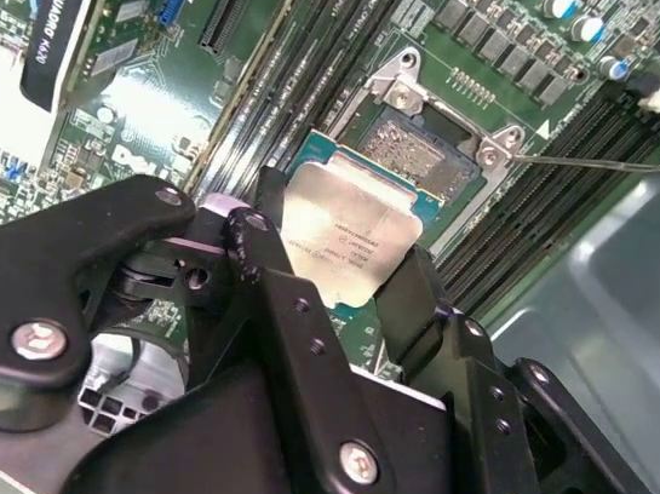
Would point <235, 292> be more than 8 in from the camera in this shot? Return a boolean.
False

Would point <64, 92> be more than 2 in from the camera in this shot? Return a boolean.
True

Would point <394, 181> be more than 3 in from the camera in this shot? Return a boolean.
True

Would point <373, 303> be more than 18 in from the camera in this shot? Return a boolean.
False

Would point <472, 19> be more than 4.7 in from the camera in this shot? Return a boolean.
True

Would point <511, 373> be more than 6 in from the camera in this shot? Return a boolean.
False

